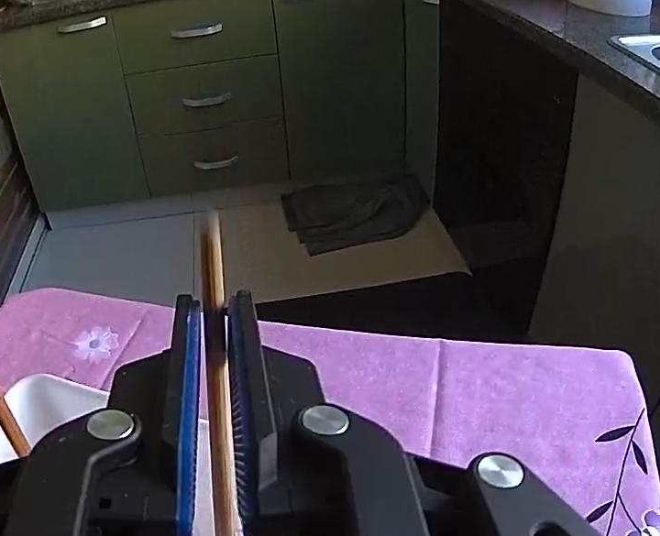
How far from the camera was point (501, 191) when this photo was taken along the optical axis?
4.050 feet

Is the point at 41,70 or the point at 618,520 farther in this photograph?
the point at 41,70

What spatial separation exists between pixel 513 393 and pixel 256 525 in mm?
385

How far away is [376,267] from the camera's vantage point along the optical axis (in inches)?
65.86

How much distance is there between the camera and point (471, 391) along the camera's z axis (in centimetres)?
42.4

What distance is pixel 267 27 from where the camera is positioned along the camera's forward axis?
1.54 metres

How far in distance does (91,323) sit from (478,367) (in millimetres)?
342

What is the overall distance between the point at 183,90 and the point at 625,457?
1565 millimetres

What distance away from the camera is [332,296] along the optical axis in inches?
62.34

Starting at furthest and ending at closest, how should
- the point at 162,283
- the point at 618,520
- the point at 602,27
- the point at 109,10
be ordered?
the point at 162,283, the point at 109,10, the point at 602,27, the point at 618,520

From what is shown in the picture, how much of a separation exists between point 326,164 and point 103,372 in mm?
1523

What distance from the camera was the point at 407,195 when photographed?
1898 mm

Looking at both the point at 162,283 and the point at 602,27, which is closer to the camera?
the point at 602,27

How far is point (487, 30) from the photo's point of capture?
1.10 metres

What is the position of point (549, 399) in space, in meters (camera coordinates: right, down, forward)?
(0.174, 0.106, 0.411)

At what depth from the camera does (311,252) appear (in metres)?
1.74

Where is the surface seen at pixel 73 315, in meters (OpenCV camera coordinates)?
(-0.238, 0.050, 0.494)

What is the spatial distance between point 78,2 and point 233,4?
0.46 metres

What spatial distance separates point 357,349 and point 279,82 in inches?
53.67

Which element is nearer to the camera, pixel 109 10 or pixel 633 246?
pixel 633 246

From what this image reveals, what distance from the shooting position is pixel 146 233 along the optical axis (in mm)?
1828

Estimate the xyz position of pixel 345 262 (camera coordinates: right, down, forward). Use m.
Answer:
(0.046, -0.016, 1.702)

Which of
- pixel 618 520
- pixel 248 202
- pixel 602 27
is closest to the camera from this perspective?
pixel 618 520
